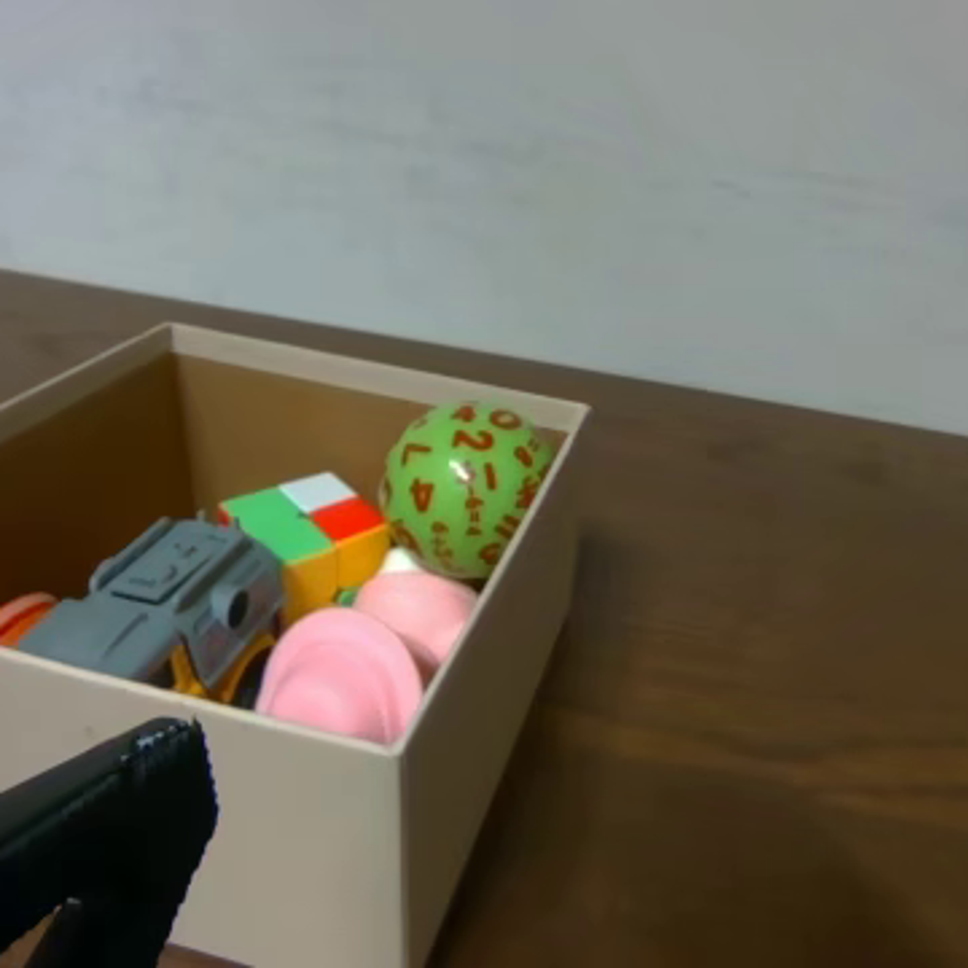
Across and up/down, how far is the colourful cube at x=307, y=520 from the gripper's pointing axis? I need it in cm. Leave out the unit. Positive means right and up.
(-11.9, -8.2)

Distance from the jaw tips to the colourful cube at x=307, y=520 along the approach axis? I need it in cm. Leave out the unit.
22.6

